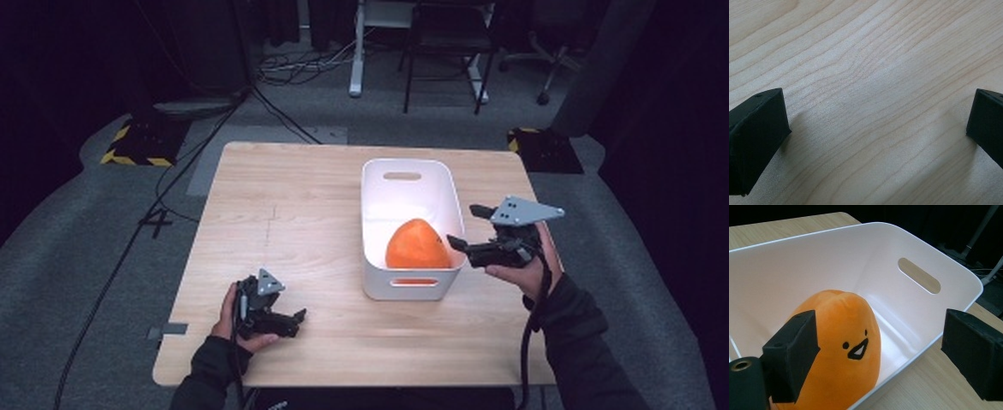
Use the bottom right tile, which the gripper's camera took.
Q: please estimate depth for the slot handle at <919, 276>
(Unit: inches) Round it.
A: 18 in.
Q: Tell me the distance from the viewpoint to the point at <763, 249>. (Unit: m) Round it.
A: 0.19 m.
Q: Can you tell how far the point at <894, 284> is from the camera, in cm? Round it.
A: 32 cm.
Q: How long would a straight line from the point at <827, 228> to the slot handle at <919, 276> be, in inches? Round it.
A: 12 in.
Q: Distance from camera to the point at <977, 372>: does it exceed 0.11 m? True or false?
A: False.
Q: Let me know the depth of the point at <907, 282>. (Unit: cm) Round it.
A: 30 cm.
